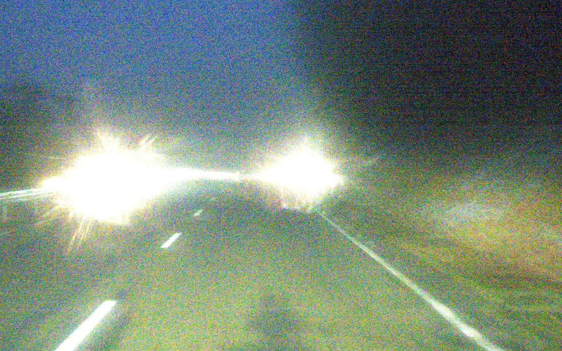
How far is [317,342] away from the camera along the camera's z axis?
9855mm

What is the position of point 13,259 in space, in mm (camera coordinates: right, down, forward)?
(-3996, 1247, 17581)

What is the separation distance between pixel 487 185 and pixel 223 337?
1500 centimetres

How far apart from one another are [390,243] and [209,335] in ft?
36.0

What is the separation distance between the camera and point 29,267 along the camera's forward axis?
16671 mm

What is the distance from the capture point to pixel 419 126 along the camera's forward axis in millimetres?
48959

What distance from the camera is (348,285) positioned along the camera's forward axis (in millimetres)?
14383

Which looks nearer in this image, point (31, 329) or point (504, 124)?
point (31, 329)

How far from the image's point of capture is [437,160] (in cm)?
3846

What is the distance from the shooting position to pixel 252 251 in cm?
1928

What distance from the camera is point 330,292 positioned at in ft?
44.4

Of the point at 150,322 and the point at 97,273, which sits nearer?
the point at 150,322

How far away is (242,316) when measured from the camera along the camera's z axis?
11.4 metres

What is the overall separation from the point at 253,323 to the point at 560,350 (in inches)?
123

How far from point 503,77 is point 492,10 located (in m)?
2.05

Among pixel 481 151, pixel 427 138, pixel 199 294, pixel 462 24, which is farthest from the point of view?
pixel 427 138

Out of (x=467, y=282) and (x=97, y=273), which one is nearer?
(x=467, y=282)

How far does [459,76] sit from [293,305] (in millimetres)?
33626

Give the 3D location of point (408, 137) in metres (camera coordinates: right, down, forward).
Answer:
(5.45, -1.59, 50.37)

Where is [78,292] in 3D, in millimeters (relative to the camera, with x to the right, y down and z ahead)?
(-2304, 1324, 13398)

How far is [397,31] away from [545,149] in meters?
22.7

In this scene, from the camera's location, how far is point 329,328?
10641mm

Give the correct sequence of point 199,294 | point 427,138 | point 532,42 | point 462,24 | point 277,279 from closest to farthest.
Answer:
point 199,294 → point 277,279 → point 532,42 → point 462,24 → point 427,138
